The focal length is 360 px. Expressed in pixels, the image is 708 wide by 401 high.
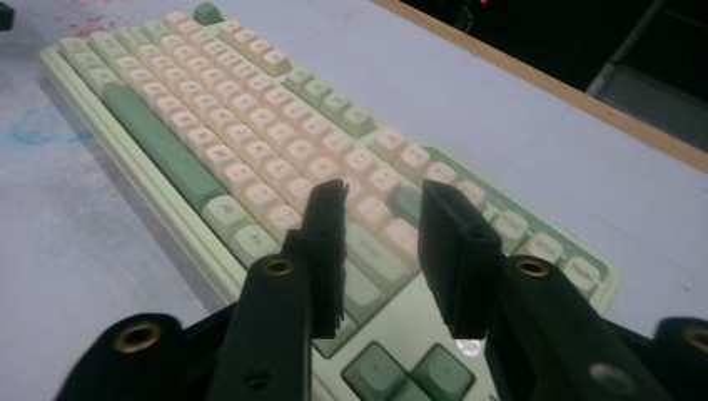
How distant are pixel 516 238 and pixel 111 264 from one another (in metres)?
0.201

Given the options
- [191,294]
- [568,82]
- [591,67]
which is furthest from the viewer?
[568,82]

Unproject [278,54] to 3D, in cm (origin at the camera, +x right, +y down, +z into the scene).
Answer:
(-5.5, -10.7, 26.7)

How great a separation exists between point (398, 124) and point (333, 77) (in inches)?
3.25

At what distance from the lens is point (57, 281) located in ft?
0.547

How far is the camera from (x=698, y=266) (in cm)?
24.6

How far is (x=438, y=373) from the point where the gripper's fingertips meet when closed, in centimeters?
6.9

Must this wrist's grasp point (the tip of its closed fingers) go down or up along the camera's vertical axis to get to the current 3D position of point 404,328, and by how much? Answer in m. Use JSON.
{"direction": "down", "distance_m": 0.048}

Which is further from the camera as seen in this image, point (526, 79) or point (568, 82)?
point (568, 82)

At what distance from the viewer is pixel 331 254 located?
0.252 feet

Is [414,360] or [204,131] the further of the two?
[204,131]

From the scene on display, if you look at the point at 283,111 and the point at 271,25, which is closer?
the point at 283,111

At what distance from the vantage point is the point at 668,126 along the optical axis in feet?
4.327

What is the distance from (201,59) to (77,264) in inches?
6.24

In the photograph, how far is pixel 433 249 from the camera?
93 mm

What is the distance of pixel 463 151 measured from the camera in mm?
289

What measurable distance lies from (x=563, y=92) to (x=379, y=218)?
36.4 centimetres

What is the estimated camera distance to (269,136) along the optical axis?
21.5 cm

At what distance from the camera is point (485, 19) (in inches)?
66.87

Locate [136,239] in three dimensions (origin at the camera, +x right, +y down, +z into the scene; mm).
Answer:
(-113, 21, 188)

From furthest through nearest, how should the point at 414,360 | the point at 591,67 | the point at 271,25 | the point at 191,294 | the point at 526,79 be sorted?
the point at 591,67, the point at 526,79, the point at 271,25, the point at 191,294, the point at 414,360

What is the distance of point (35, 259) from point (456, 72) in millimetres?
372

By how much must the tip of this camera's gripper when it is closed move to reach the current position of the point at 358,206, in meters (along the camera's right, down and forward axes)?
(-0.006, -0.003, 0.076)

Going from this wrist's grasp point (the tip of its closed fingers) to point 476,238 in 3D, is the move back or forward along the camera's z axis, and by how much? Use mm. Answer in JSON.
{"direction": "back", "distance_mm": 37}

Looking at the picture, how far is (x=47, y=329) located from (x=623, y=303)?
0.975 ft

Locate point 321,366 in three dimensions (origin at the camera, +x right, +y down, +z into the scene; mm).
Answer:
(-12, 65, 141)

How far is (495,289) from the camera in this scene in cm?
7.4
